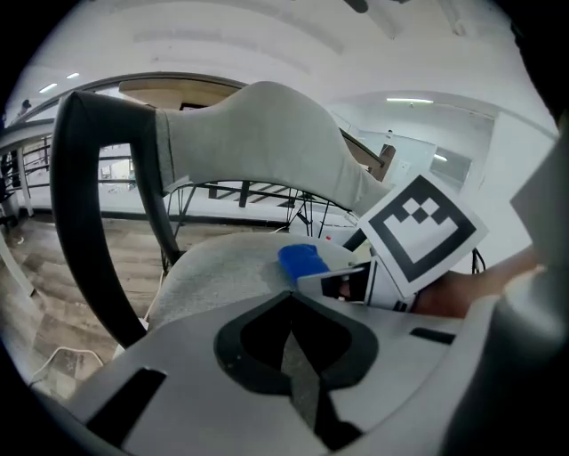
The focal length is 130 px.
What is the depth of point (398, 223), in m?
0.073
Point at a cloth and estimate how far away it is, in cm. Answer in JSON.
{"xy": [302, 261], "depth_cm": 18.9}
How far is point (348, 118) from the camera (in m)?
3.065
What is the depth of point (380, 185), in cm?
30.3
